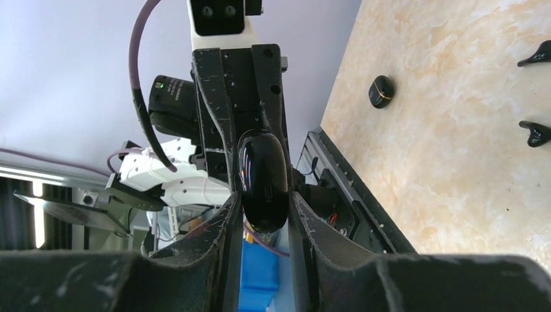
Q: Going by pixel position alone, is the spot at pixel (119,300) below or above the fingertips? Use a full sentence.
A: The spot at pixel (119,300) appears below the fingertips in the camera image.
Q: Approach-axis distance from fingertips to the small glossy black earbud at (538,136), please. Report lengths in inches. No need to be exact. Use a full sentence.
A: The fingertips would draw level with the small glossy black earbud at (538,136) after a forward move of 3 inches.
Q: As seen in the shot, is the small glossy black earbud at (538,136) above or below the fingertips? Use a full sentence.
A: The small glossy black earbud at (538,136) appears above the fingertips in the shot.
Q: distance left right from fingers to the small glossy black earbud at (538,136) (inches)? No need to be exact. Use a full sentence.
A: The arm's lateral step to align the jaws with the small glossy black earbud at (538,136) is 8 inches right.
